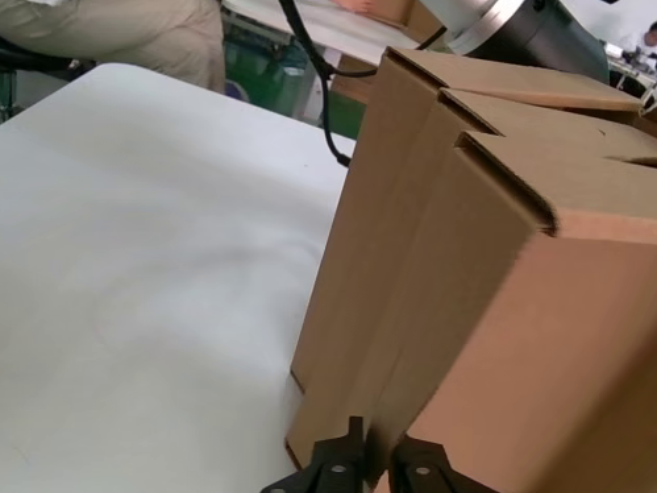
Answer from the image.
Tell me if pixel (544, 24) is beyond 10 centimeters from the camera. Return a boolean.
true
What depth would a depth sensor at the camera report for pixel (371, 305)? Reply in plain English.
Somewhere near 25.0 centimeters.
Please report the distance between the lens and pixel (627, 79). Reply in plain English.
The camera is 440.5 centimeters from pixel (627, 79).
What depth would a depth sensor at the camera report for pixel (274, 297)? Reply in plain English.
The camera is 44.7 centimeters from pixel (274, 297).
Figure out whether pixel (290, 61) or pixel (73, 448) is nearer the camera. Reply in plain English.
Pixel (73, 448), it seems.
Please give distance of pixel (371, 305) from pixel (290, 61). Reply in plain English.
Estimated: 291.6 centimeters.
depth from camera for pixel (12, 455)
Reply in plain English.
It's 27.9 centimeters away.
